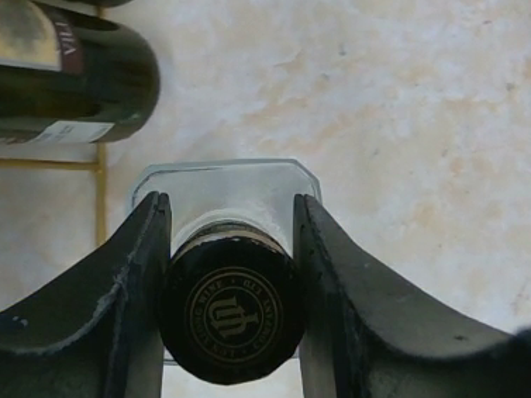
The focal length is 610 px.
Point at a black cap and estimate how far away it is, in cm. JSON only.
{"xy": [230, 312], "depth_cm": 11.4}
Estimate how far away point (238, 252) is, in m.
0.114
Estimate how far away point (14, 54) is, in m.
0.267
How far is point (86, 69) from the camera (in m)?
0.303
